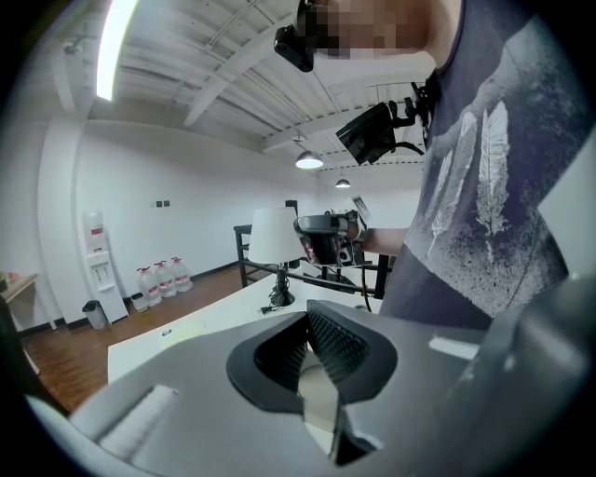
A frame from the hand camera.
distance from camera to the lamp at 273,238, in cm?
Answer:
Around 42.8 centimetres.
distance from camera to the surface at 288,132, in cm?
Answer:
Around 274.1 centimetres.
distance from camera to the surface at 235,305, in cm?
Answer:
Around 49.3 centimetres.
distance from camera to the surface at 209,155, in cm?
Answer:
Around 218.0 centimetres.
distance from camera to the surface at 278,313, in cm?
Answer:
Around 46.1 centimetres.
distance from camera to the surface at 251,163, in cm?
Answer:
Around 300.7 centimetres.
